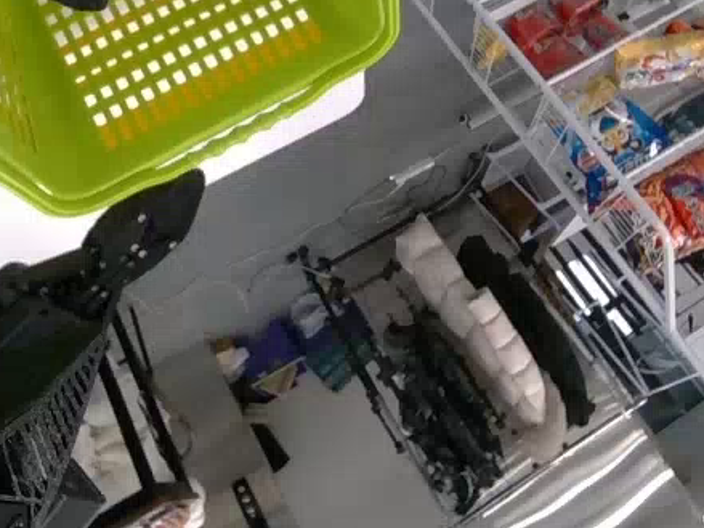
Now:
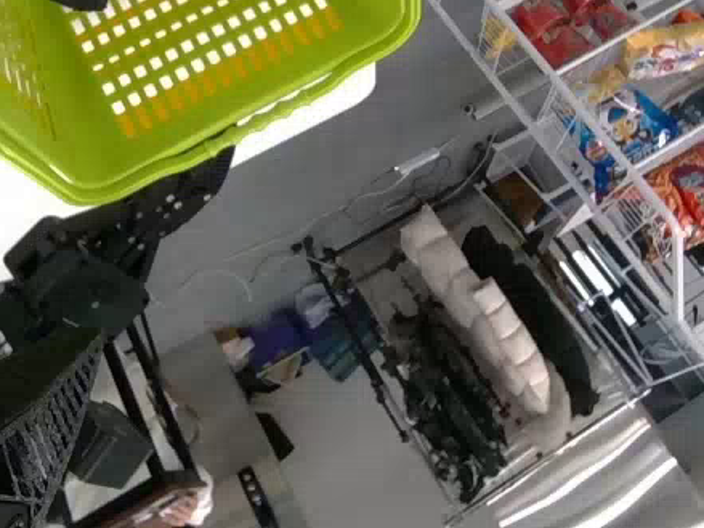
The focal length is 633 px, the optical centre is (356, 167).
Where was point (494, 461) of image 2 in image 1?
[490, 472]
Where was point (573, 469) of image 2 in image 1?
[570, 480]
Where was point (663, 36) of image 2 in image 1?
[653, 46]
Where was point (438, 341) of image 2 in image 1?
[433, 351]
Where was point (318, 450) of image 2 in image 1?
[313, 461]
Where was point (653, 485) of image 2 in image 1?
[650, 496]
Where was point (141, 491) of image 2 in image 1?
[132, 503]
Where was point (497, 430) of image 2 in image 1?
[493, 441]
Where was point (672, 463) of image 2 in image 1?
[669, 473]
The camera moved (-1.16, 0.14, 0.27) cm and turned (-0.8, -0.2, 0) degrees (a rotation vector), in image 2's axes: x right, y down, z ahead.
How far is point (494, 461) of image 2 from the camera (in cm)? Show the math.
Same point in image 1: (490, 472)
Lens distortion: small
With the camera's turn undone = (490, 472) rotated by (0.8, 0.2, 0) degrees = (491, 461)
Parallax in x = 491 - 494 = -3 px, too small to triangulate
Estimated depth ≈ 294.3 cm
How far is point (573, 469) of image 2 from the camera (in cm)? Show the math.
Same point in image 1: (570, 480)
Lens distortion: small
With the camera's turn undone = (570, 480) rotated by (0.8, 0.2, 0) degrees = (571, 469)
Parallax in x = 571 - 573 = -2 px, too small to triangulate
Estimated depth ≈ 334.2 cm
